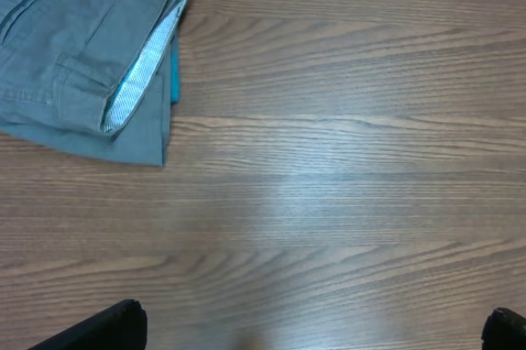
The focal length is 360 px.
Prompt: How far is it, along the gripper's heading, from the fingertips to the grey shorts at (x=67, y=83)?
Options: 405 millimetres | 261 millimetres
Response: 261 millimetres

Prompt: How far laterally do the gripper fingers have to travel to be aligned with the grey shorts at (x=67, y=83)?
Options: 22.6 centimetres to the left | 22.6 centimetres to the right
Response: 22.6 centimetres to the left

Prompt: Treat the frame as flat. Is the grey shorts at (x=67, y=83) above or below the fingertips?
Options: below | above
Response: above

